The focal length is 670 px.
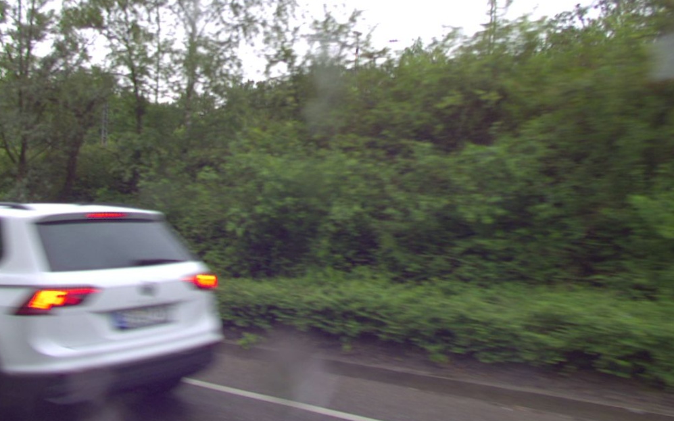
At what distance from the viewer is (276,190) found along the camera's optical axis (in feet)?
32.2

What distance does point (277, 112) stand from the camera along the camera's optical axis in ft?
46.4

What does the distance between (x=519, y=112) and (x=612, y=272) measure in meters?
2.99

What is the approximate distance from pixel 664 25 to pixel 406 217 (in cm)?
334

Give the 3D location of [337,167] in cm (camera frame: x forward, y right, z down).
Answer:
(899, -2, -55)

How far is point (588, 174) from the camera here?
23.9ft

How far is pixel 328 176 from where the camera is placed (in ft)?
28.8

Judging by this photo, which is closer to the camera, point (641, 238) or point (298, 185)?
point (641, 238)

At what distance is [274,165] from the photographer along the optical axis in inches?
355

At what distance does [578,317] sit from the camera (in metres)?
5.86

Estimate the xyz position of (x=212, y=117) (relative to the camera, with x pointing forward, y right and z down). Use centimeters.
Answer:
(1187, -222, -160)

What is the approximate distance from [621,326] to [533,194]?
2291 mm

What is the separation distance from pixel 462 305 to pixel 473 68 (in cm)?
412

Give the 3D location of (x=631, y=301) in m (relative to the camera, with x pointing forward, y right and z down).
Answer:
(6.08, 2.50, 0.76)

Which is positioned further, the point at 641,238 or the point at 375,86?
the point at 375,86

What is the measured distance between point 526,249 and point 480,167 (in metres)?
1.27

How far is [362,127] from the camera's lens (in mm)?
11524

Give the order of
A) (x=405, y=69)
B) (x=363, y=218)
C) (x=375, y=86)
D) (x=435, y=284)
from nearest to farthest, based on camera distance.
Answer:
(x=435, y=284)
(x=363, y=218)
(x=405, y=69)
(x=375, y=86)

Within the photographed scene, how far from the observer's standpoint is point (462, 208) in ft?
26.4

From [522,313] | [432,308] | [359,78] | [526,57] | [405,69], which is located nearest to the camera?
[522,313]

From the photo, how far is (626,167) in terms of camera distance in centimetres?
697

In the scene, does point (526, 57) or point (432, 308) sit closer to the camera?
point (432, 308)

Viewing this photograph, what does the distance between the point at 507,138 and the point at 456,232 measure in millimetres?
1303
